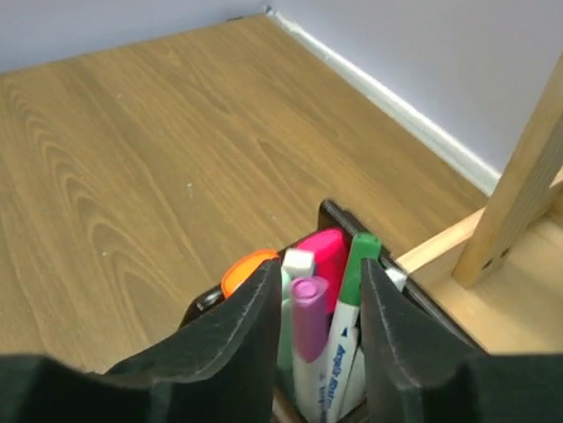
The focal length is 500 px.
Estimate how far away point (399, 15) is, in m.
0.534
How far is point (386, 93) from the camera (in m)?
0.582
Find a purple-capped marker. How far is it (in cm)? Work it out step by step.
Position in the image: (309, 303)
Edges: (293, 354), (325, 353)
Size in pixels = √((325 − 293)² + (354 − 353)²) = 32 px
True size ≈ 1.2 cm
Depth = focal length × true size / size in pixels = 500 × 1.2 / 32 = 18.8 cm
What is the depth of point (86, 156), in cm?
44.7
